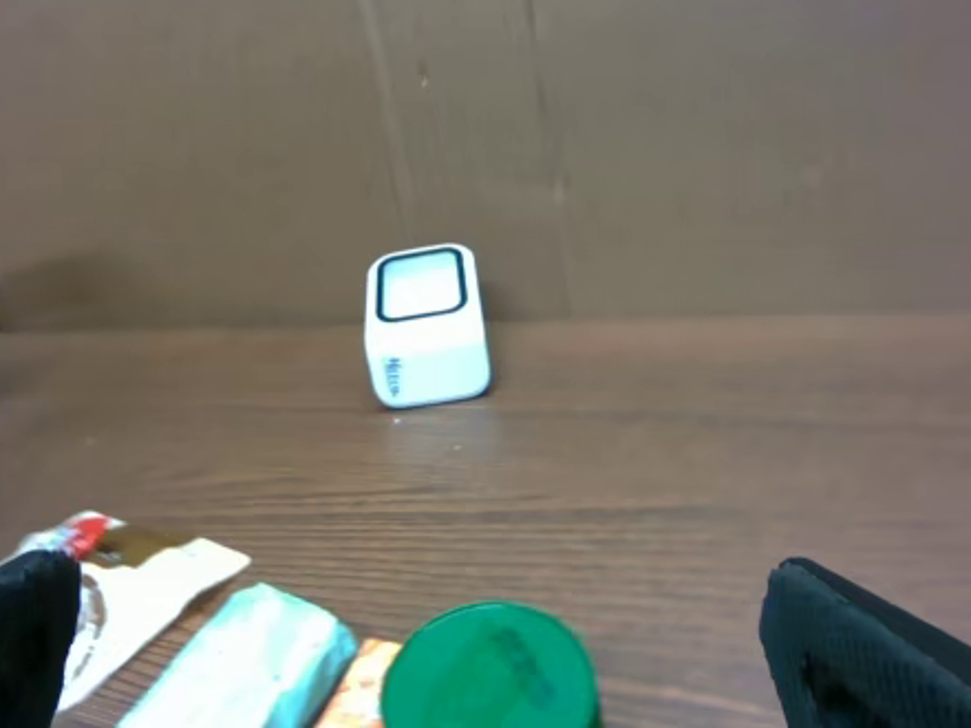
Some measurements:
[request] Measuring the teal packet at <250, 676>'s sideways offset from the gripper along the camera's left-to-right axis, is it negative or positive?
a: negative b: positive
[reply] a: negative
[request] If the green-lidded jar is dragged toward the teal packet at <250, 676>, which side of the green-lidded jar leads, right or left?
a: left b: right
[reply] a: left
